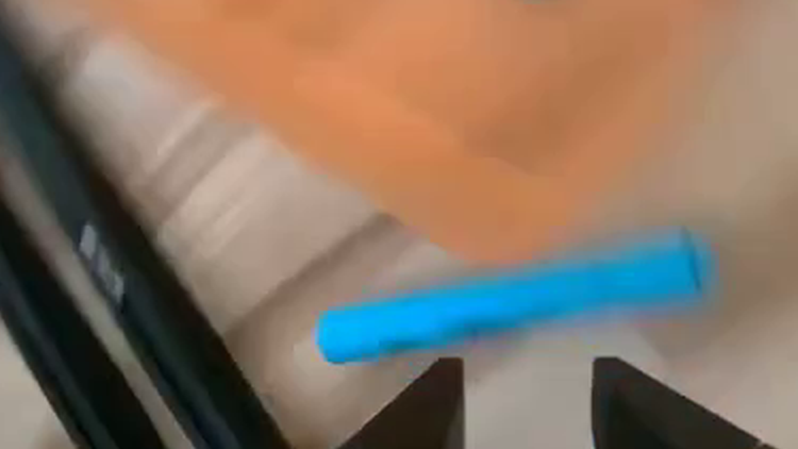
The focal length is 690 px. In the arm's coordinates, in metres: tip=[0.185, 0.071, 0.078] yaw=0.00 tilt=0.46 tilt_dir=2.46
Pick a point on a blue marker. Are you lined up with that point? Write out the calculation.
Blue marker: at (516, 296)
Where the gripper would land: (629, 318)
Gap right in the picture ~ -0.030 m
Gap up in the picture ~ 0.007 m
Picture right, in the arm's axes = (cos(yaw), sin(yaw)) = (cos(0.00), sin(0.00)) = (1.000, 0.000)
Picture up, in the arm's axes = (-sin(yaw), cos(yaw)) = (0.000, 1.000)
Move = gap right * picture right + gap up * picture up = -0.030 * (1.000, 0.000) + 0.007 * (0.000, 1.000) = (-0.030, 0.007) m
Goal = tip + move = (0.185, 0.071) + (-0.030, 0.007) = (0.155, 0.078) m
Distance to move = sqrt((-0.030)**2 + 0.007**2) = 0.031 m
Lined up (within 0.02 m)? 0.031 >= 0.02, so no
